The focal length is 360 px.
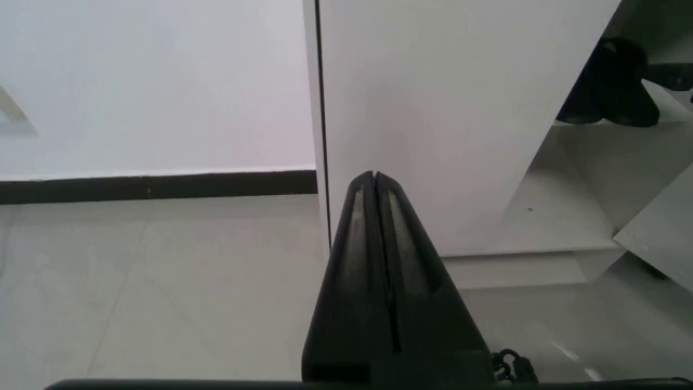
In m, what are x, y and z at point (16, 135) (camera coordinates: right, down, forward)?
(-0.598, -0.114, 0.634)

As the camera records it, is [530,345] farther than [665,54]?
Yes

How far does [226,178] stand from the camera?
72.9 cm

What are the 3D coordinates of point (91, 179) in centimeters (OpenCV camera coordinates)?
(-51.5, -3.9, 70.8)

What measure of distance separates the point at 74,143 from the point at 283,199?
1.331ft

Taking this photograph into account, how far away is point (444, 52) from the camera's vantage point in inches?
11.77

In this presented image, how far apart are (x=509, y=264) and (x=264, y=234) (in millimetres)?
488

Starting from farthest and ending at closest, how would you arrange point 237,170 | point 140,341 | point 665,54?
point 237,170, point 140,341, point 665,54

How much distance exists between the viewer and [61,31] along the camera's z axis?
51.7cm

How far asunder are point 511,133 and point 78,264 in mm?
781

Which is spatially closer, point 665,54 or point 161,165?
point 665,54

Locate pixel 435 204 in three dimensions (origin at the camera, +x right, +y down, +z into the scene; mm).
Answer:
(118, 7, 454)

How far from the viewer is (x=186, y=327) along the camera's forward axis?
0.609 m

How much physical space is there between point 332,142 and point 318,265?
0.373m

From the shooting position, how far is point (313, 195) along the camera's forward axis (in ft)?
2.526

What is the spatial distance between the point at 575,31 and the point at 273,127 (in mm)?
491

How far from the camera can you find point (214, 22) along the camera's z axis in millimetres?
519

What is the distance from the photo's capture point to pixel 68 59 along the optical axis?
0.545m

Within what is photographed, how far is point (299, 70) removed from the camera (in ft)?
1.899

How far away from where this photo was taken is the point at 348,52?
29.2cm

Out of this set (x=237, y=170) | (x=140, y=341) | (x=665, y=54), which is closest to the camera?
(x=665, y=54)

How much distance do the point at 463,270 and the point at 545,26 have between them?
48.2 centimetres

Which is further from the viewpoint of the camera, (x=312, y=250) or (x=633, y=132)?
(x=312, y=250)
